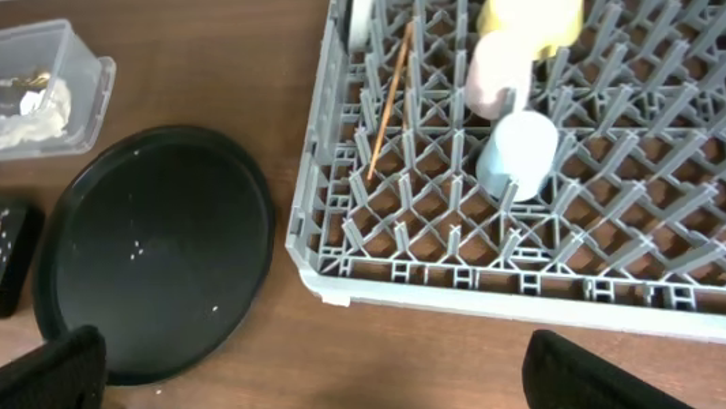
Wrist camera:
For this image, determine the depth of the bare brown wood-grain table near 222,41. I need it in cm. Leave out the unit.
74.2
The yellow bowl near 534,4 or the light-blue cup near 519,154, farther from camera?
yellow bowl
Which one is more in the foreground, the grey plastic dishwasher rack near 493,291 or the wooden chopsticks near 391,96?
grey plastic dishwasher rack
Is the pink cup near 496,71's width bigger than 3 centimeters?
yes
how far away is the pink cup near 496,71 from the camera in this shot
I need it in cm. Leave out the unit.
46.9
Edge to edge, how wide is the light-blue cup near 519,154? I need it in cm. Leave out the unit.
6.9
